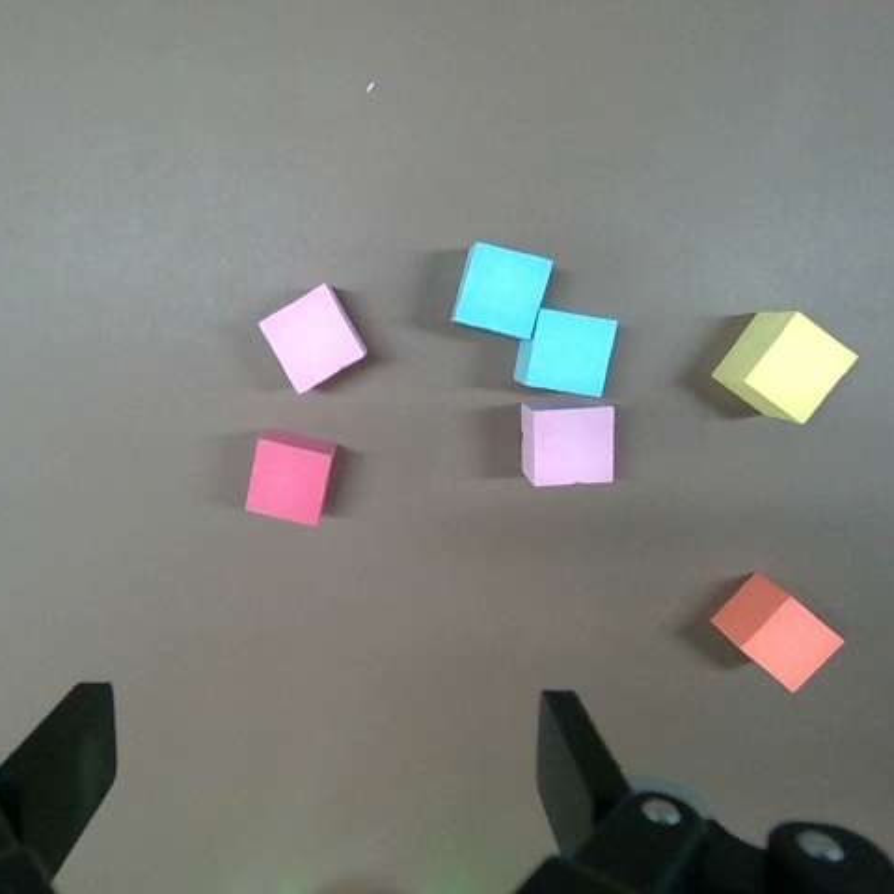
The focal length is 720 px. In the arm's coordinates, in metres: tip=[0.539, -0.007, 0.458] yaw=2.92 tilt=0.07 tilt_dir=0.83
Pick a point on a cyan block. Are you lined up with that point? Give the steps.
Cyan block: pixel (567, 352)
Going straight down, the gripper lands at: (379, 447)
Offset right in the picture: about 0.145 m
Offset up in the picture: about 0.078 m
Picture right, in the arm's axes = (cos(yaw), sin(yaw)) = (cos(2.92), sin(2.92)) = (-0.976, 0.220)
Picture up, in the arm's axes = (-sin(yaw), cos(yaw)) = (-0.220, -0.976)
Move = offset right * picture right + offset up * picture up = 0.145 * (-0.976, 0.220) + 0.078 * (-0.220, -0.976) = (-0.159, -0.044) m
New position = tip + move = (0.539, -0.007) + (-0.159, -0.044) = (0.380, -0.051) m
Length of the move = sqrt((-0.159)^2 + (-0.044)^2) = 0.165 m
Lined up (within 0.02 m)? 0.165 >= 0.02, so no
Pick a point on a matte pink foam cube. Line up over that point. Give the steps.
Matte pink foam cube: pixel (567, 447)
Going straight down, the gripper lands at: (379, 447)
Offset right in the picture: about 0.148 m
Offset up in the picture: about 0.005 m
Picture right, in the arm's axes = (cos(yaw), sin(yaw)) = (cos(2.92), sin(2.92)) = (-0.976, 0.220)
Picture up, in the arm's axes = (-sin(yaw), cos(yaw)) = (-0.220, -0.976)
Move = offset right * picture right + offset up * picture up = 0.148 * (-0.976, 0.220) + 0.005 * (-0.220, -0.976) = (-0.146, 0.028) m
New position = tip + move = (0.539, -0.007) + (-0.146, 0.028) = (0.393, 0.021) m
Length of the move = sqrt((-0.146)^2 + 0.028^2) = 0.149 m
Lined up before the move (within 0.02 m)? 0.149 >= 0.02, so no
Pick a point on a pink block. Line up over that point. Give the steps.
Pink block: pixel (311, 334)
Going straight down, the gripper lands at: (379, 447)
Offset right in the picture: about -0.047 m
Offset up in the picture: about 0.096 m
Picture right, in the arm's axes = (cos(yaw), sin(yaw)) = (cos(2.92), sin(2.92)) = (-0.976, 0.220)
Picture up, in the arm's axes = (-sin(yaw), cos(yaw)) = (-0.220, -0.976)
Move = offset right * picture right + offset up * picture up = -0.047 * (-0.976, 0.220) + 0.096 * (-0.220, -0.976) = (0.025, -0.104) m
New position = tip + move = (0.539, -0.007) + (0.025, -0.104) = (0.564, -0.111) m
Length of the move = sqrt(0.025^2 + (-0.104)^2) = 0.107 m
Lined up before the move (within 0.02 m)? 0.107 >= 0.02, so no
